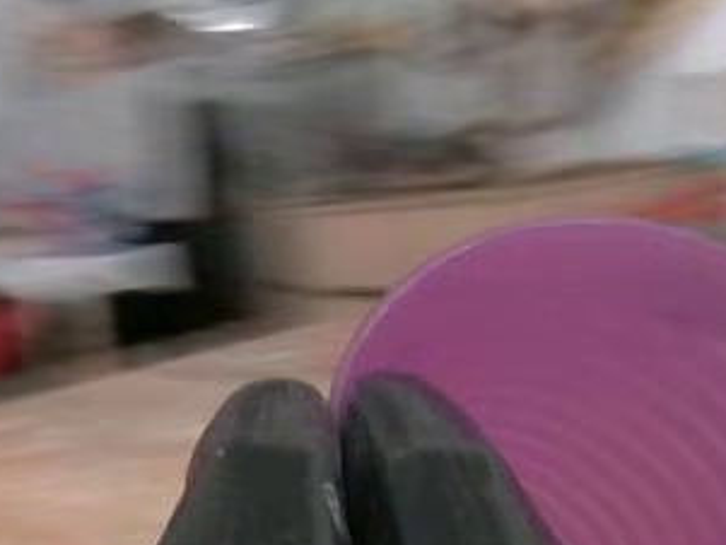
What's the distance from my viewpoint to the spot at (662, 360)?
around 0.130 m
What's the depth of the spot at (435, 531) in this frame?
around 0.066 m
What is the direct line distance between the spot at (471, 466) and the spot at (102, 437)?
around 0.856 m
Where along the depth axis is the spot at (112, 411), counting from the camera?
around 0.969 m
